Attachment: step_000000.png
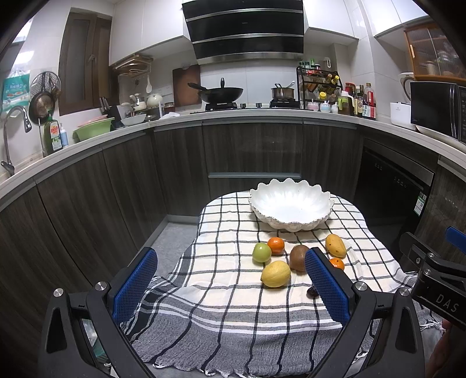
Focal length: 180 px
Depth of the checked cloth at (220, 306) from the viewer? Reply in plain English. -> The checked cloth at (220, 306) sits about 31.2 cm away.
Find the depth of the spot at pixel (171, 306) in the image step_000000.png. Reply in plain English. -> Somewhere near 27.0 cm.
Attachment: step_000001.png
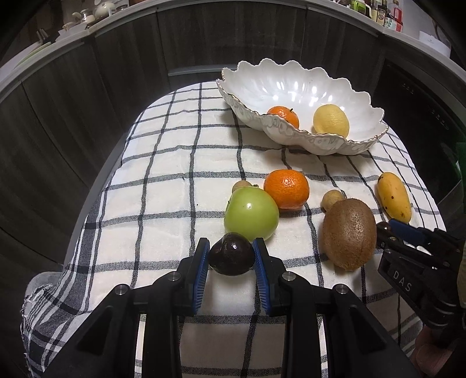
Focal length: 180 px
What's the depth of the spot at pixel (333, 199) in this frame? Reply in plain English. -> I'd say 16.5 cm.
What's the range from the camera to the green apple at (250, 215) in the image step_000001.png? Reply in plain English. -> Around 13.3 cm.
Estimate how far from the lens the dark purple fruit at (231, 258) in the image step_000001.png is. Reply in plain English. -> Somewhere near 10.4 cm.
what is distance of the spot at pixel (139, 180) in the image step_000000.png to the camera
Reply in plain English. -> Roughly 101.4 cm.
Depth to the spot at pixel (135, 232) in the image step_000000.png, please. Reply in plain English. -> The depth is 98.1 cm.
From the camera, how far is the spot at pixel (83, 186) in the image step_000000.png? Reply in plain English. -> The camera is 58.8 cm from the spot at pixel (83, 186) in the image step_000000.png.
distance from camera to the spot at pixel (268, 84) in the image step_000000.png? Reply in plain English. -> Close to 127.7 cm.
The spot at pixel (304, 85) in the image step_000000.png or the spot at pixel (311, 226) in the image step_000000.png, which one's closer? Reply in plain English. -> The spot at pixel (311, 226) in the image step_000000.png.
